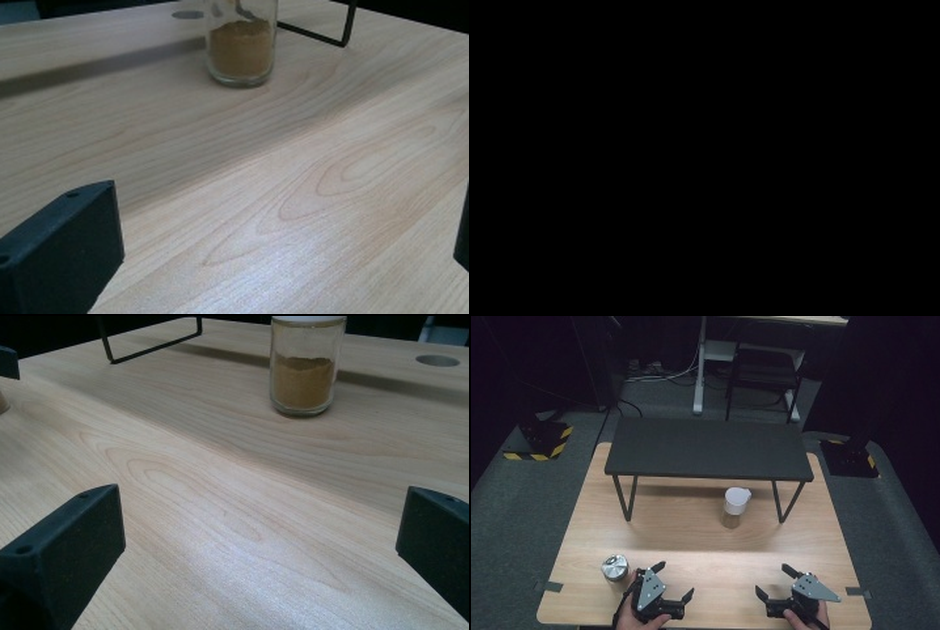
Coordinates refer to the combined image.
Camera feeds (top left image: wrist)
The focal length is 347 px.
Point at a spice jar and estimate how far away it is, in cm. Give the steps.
Location: (239, 32)
Endpoints: (206, 34), (275, 34)
Span in the image = 275 - 206 = 69 px
True span ≈ 4.6 cm
Depth = focal length · true span / span in the image = 347 · 4.6 / 69 = 23.1 cm
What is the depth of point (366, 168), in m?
0.167
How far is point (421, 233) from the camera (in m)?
0.133
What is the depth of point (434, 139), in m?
0.191
